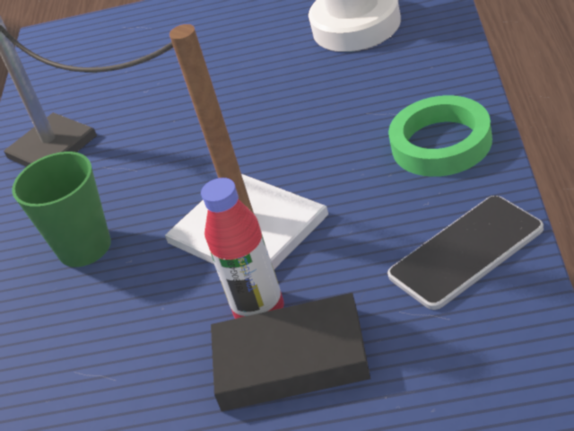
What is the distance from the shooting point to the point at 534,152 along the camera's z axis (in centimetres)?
208.1

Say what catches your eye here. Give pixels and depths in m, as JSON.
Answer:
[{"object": "box", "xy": [288, 352], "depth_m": 0.944}, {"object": "bottle", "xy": [239, 251], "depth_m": 0.948}]

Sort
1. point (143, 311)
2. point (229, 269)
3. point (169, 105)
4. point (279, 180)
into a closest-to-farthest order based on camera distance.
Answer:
point (229, 269) < point (143, 311) < point (279, 180) < point (169, 105)

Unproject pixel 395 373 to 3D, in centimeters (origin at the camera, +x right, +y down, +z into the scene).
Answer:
(9.4, 13.7, 93.2)

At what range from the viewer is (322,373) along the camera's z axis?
3.026ft

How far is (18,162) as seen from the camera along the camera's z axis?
1.295m

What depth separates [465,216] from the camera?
1.047 meters

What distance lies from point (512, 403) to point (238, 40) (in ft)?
2.250

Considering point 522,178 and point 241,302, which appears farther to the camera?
point 522,178

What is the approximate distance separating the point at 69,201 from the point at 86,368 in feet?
0.547

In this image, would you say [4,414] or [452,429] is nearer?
[452,429]

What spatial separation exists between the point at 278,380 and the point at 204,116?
25.7 cm

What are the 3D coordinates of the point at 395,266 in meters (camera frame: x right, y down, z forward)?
(0.103, 0.048, 1.018)

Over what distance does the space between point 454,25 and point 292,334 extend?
52.7cm

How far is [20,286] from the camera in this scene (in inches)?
44.43

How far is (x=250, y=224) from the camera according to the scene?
94.8 centimetres

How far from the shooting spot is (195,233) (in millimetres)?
1107

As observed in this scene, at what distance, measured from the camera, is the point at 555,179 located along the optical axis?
79.20 inches
